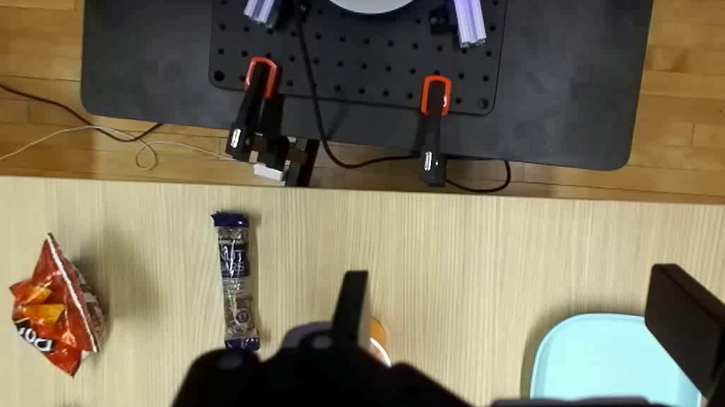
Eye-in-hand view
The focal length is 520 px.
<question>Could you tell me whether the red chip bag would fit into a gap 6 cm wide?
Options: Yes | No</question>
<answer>No</answer>
